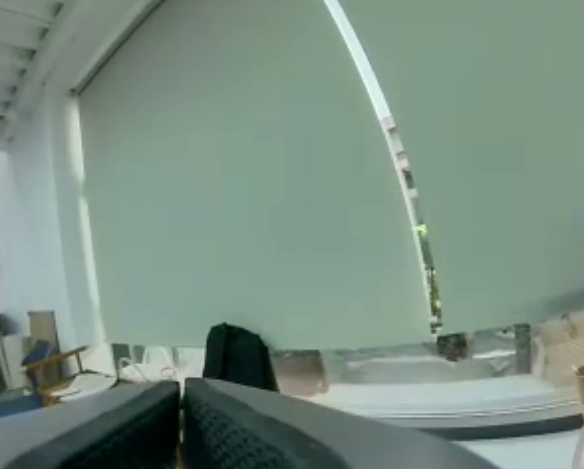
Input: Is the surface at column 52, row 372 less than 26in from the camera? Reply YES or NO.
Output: NO
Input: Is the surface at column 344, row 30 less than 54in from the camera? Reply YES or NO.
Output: YES
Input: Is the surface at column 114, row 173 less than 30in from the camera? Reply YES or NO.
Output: NO
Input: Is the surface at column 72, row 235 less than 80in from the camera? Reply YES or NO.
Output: YES
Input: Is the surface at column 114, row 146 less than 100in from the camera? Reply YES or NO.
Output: YES
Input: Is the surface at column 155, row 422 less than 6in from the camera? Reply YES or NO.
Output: YES
